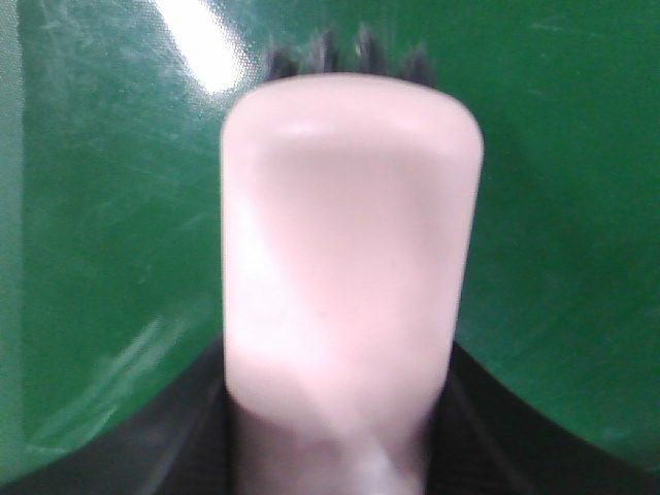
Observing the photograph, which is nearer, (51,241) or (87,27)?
(87,27)

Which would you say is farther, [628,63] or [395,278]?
[628,63]

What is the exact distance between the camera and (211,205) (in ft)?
0.70

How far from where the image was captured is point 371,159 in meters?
0.08

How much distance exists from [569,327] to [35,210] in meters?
0.23

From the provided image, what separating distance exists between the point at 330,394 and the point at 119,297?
0.17 m

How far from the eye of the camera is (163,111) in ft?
0.66

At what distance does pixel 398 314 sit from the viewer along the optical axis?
8.6cm

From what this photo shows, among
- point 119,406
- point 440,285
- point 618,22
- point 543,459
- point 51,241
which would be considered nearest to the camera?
point 543,459

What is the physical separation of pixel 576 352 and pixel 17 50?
0.26 metres

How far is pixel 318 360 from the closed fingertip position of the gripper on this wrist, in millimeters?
34

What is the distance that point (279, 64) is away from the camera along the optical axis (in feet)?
0.64

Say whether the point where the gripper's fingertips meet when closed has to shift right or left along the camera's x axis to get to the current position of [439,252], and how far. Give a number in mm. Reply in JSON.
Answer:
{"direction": "right", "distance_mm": 19}

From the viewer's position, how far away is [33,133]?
0.21m

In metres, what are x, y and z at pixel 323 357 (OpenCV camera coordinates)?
(-0.001, 0.022, 0.087)

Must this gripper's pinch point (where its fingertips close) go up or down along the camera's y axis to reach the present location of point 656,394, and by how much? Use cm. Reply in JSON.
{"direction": "down", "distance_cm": 4.2}

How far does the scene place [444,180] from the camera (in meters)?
0.08

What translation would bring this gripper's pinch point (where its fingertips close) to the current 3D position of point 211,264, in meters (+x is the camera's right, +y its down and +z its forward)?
(-0.051, -0.016, 0.101)

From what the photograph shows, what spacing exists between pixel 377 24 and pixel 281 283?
0.14 metres

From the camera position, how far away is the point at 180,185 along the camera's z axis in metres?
0.21

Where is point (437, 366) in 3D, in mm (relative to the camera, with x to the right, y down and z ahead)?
(20, 25, 95)

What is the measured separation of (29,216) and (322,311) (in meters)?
0.19

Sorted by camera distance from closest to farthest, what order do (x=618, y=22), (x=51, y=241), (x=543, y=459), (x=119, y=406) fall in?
1. (x=543, y=459)
2. (x=618, y=22)
3. (x=51, y=241)
4. (x=119, y=406)

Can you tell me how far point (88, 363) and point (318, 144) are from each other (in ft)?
0.70

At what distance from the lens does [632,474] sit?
0.215 feet

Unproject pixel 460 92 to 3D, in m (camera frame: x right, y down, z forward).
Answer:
(0.049, -0.052, 0.193)
